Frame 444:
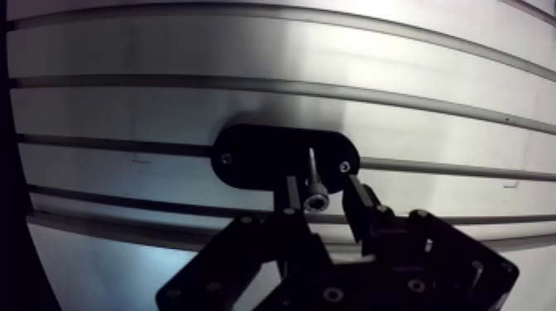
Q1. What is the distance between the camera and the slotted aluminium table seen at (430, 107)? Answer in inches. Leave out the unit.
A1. 8.5

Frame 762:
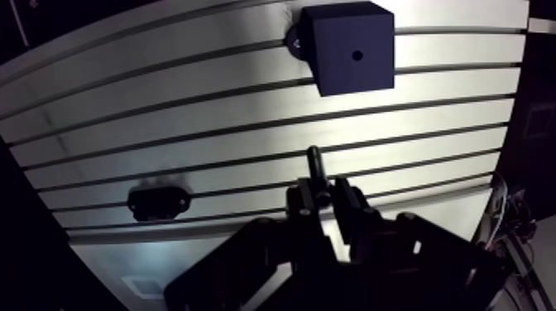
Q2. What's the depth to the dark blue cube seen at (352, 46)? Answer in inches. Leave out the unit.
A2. 10.2

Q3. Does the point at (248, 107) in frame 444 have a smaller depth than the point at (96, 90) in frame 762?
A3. yes

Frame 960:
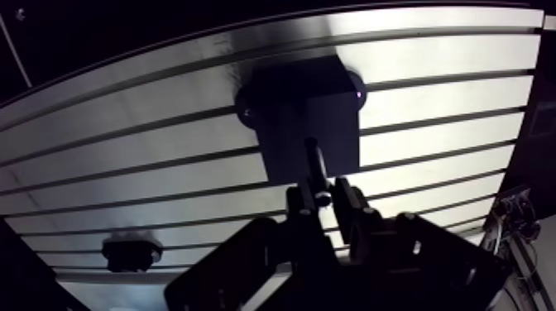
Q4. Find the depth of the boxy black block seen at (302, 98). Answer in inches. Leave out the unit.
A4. 8.3

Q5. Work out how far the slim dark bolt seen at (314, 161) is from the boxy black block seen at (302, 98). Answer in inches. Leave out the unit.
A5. 1.8

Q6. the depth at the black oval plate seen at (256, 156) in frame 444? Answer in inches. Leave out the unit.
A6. 8.6

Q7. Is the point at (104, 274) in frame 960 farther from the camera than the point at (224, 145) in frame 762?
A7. yes

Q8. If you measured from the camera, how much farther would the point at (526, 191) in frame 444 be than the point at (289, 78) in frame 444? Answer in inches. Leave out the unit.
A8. 1.3

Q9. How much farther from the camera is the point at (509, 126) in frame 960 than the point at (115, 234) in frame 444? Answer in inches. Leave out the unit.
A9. 2.2

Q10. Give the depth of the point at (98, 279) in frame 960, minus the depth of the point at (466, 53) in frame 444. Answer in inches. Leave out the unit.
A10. 11.8

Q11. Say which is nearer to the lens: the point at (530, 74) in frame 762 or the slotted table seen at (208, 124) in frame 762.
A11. slotted table seen at (208, 124) in frame 762

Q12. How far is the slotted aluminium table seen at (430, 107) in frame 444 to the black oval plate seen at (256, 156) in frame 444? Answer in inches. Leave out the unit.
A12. 5.4

